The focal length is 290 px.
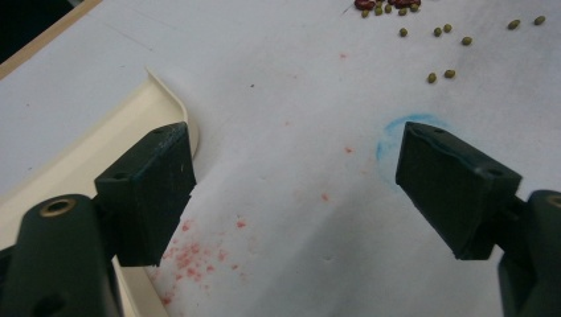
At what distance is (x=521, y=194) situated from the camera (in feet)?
0.40

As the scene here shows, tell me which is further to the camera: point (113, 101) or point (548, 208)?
point (113, 101)

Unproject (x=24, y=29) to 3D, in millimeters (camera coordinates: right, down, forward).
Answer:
(-1161, -586, 1299)

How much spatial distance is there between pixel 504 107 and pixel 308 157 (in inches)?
3.96

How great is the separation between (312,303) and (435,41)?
0.16 m

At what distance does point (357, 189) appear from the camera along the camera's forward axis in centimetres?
14.2

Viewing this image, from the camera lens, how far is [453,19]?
178 millimetres

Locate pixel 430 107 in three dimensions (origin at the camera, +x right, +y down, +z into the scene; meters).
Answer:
(0.081, -0.027, 0.153)

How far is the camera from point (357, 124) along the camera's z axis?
0.523 feet

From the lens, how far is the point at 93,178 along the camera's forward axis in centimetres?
19.3

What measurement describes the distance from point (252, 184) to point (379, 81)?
96mm

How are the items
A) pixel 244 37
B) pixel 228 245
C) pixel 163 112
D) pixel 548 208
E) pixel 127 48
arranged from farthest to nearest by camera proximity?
pixel 127 48 > pixel 244 37 > pixel 163 112 > pixel 228 245 > pixel 548 208

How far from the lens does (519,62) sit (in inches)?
5.95

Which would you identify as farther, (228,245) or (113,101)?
(113,101)

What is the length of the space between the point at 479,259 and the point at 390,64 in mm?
129

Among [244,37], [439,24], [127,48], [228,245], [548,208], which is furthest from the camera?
[127,48]

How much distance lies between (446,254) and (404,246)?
0.02 metres

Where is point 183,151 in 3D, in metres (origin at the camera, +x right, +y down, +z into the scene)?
(-0.032, -0.002, 0.097)

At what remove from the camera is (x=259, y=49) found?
8.43 inches

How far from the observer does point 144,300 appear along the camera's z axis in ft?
0.43

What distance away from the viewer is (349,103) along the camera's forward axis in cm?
16.8

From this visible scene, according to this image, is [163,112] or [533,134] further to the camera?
[163,112]

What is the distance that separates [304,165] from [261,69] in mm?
86
